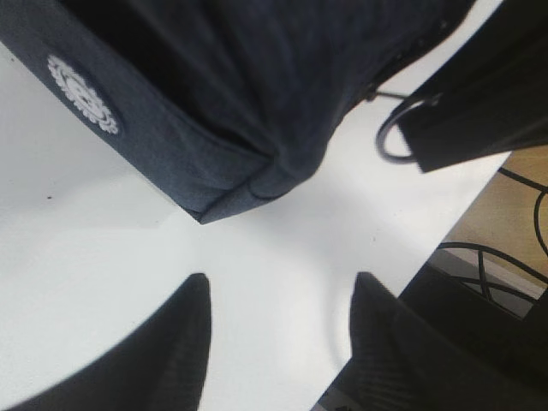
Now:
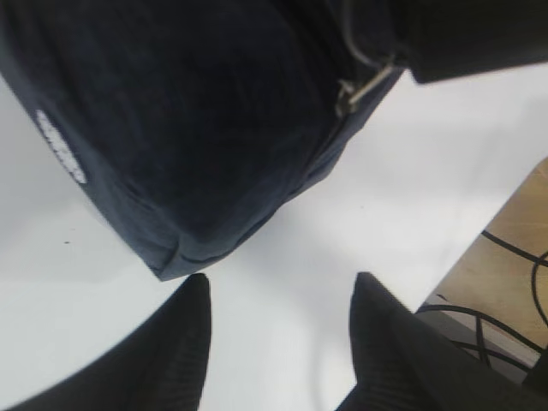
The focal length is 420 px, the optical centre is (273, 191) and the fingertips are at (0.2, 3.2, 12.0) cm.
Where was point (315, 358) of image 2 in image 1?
[330, 306]
